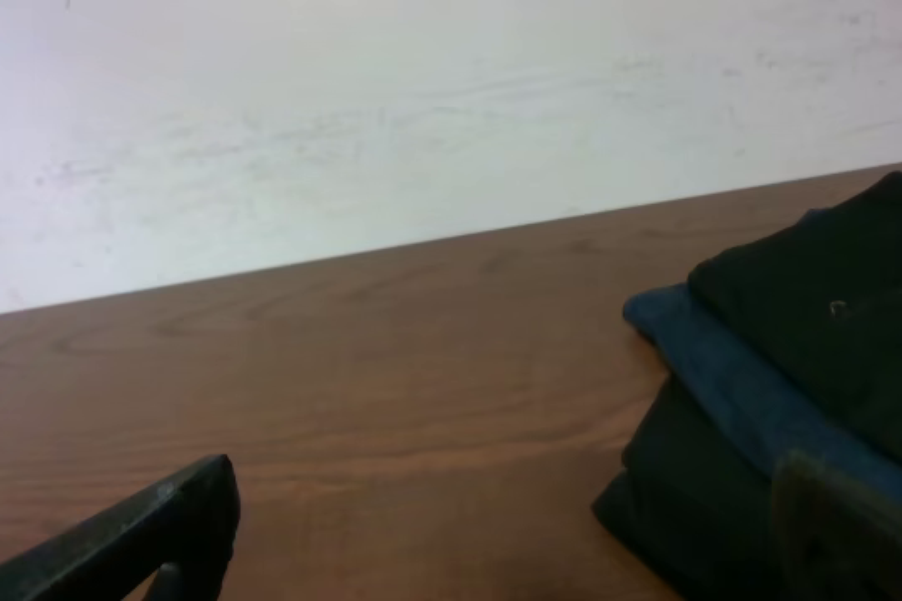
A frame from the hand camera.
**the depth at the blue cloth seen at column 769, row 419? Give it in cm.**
about 27.7 cm

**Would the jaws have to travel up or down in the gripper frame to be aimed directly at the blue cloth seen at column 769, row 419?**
down

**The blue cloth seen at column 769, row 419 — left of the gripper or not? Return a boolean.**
false

